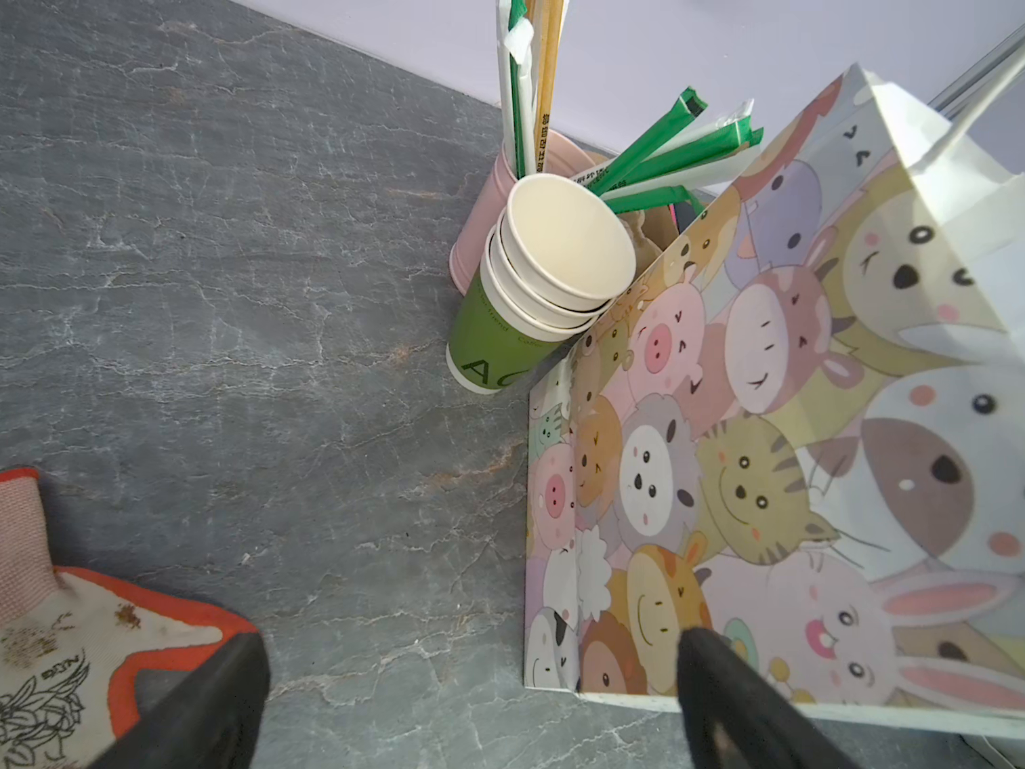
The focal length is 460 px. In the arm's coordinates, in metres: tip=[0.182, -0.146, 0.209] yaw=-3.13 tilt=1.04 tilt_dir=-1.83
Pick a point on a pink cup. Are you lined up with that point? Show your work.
Pink cup: pixel (569, 159)
Spot straight below the gripper: (315, 668)
Error right in the image ~ 0.138 m
Error up in the image ~ 0.347 m
Image right, in the arm's axes = (cos(yaw), sin(yaw)) = (cos(-3.13), sin(-3.13)) = (-1.000, -0.012)
Image up, in the arm's axes = (-sin(yaw), cos(yaw)) = (0.012, -1.000)
Move = error right * image right + error up * image up = 0.138 * (-1.000, -0.012) + 0.347 * (0.012, -1.000) = (-0.134, -0.349) m
Target = tip + move = (0.182, -0.146) + (-0.134, -0.349) = (0.048, -0.495) m
Length of the move = sqrt((-0.134)**2 + (-0.349)**2) = 0.374 m
Lined up (within 0.02 m)? 0.374 >= 0.02, so no
